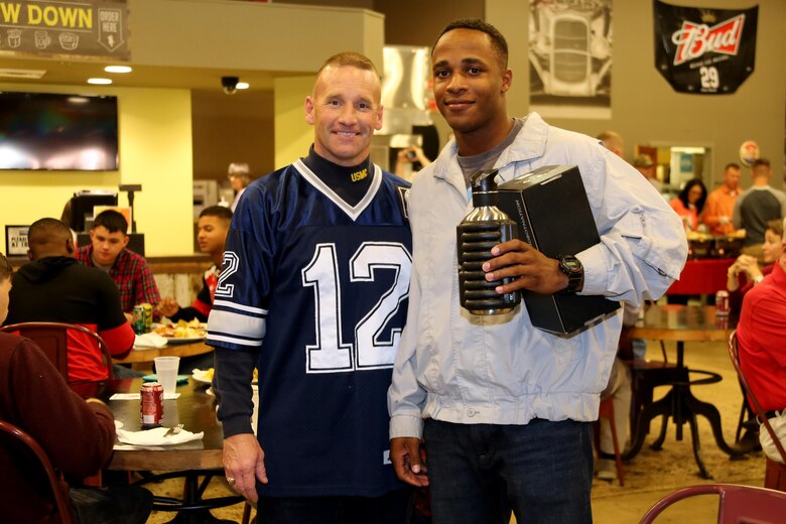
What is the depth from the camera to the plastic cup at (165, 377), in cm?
336.3
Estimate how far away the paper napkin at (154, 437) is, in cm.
273.8
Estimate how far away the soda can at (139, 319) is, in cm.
522.5
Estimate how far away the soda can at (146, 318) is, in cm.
524.6
